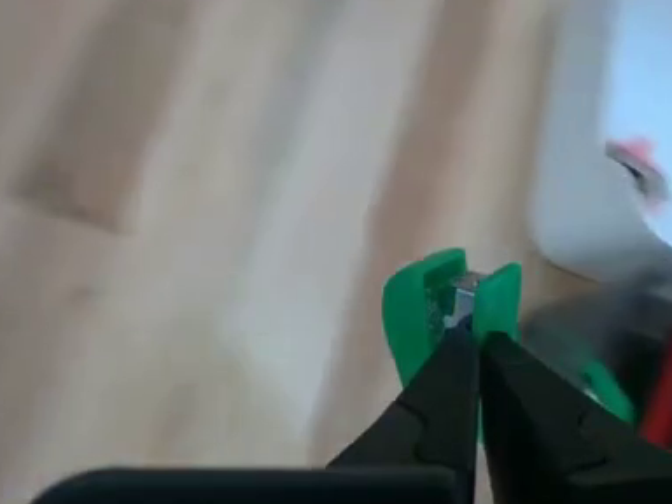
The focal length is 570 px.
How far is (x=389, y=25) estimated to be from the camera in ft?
0.933

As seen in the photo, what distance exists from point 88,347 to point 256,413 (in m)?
0.065

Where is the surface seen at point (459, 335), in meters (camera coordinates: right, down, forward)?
(0.022, 0.015, 0.099)

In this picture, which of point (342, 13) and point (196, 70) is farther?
point (342, 13)

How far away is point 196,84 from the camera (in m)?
0.249

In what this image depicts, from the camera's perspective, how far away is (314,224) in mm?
252

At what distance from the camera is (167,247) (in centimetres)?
23.3

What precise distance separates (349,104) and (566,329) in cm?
14.3

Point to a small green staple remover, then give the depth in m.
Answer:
(450,296), 0.109 m

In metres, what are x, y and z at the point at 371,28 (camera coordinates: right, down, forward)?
(0.018, -0.109, 0.280)

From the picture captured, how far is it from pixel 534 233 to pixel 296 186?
126mm

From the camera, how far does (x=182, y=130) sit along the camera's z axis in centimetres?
24.3

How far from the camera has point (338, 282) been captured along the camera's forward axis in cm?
25.1

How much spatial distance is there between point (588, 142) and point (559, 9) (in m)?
0.118

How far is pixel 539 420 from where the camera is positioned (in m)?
0.066

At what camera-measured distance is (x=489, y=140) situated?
29.0cm

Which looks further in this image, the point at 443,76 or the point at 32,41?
the point at 443,76

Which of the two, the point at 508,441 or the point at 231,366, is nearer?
the point at 508,441
